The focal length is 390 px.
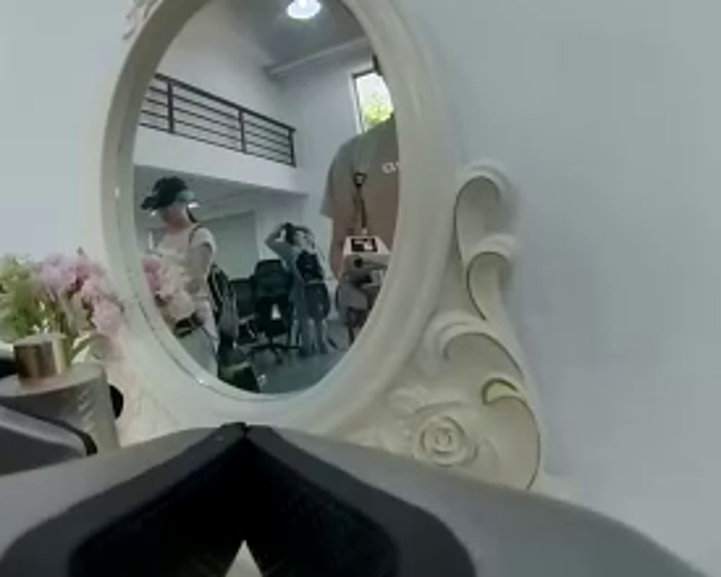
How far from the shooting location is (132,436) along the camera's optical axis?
0.54 meters

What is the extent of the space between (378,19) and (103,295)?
478 mm

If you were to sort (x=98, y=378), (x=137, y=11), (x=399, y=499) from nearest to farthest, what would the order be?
1. (x=399, y=499)
2. (x=98, y=378)
3. (x=137, y=11)

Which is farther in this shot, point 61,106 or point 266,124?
point 61,106

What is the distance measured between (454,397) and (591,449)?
14.6 centimetres

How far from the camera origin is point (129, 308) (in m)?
0.52

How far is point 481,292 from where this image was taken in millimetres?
346

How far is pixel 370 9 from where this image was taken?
335mm

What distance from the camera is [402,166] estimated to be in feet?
1.15

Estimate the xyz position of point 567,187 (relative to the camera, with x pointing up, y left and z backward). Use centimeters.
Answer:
(8.5, -18.8, -34.7)

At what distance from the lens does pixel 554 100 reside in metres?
0.34

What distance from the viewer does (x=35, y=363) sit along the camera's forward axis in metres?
0.16

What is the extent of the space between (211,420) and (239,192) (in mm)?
297

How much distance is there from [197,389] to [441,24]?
1.703 ft

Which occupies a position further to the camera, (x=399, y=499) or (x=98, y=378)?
(x=98, y=378)

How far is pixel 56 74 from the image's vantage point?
24.54 inches

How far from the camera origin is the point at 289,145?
444mm

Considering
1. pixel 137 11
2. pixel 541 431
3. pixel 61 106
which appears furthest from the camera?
pixel 61 106

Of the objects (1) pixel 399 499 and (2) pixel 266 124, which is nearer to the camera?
(1) pixel 399 499

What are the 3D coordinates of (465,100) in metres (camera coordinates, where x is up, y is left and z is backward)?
(0.175, -0.107, -0.364)

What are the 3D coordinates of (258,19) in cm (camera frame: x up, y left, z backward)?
(34.6, 11.6, -43.0)

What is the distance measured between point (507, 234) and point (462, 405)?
0.495ft

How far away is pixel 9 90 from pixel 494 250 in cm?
125.0
